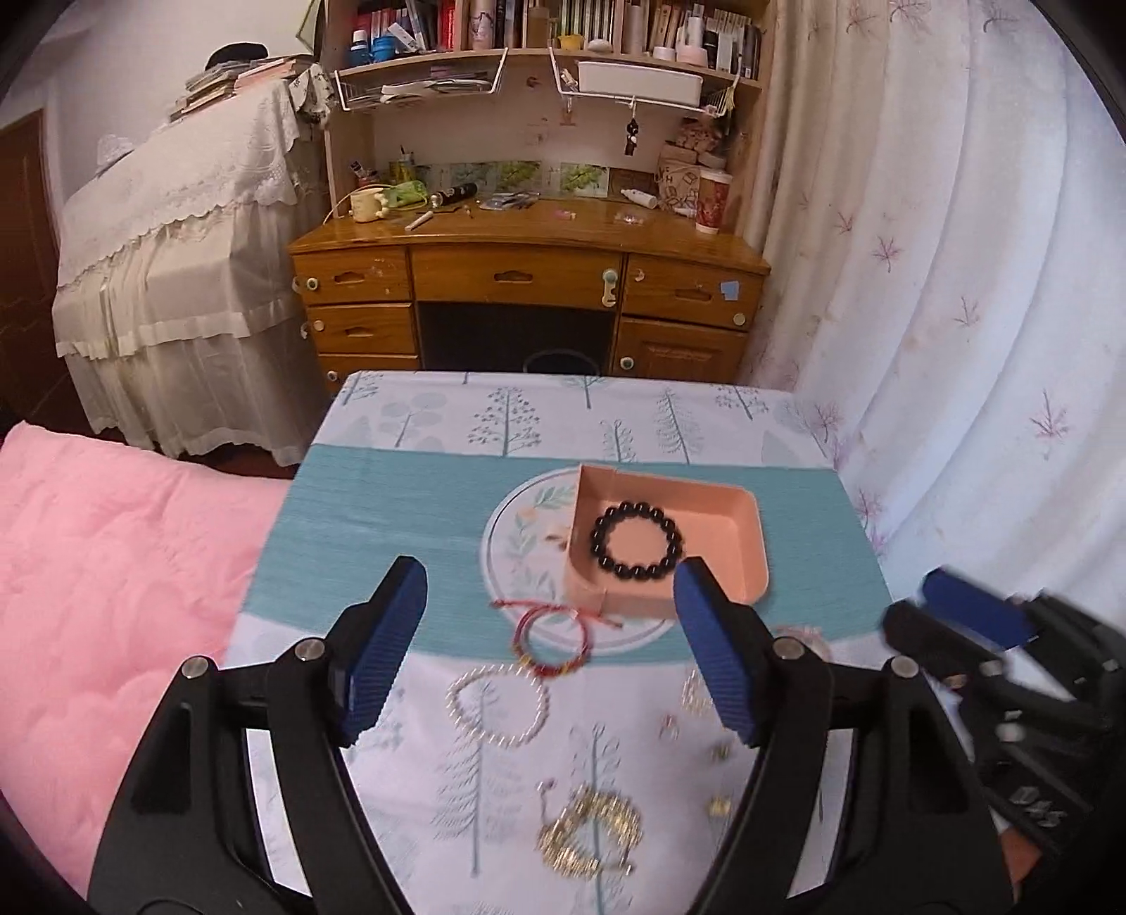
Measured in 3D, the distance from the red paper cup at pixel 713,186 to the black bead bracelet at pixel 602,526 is 99 centimetres.
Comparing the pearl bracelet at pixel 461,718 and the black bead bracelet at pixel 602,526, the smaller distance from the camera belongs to the pearl bracelet.
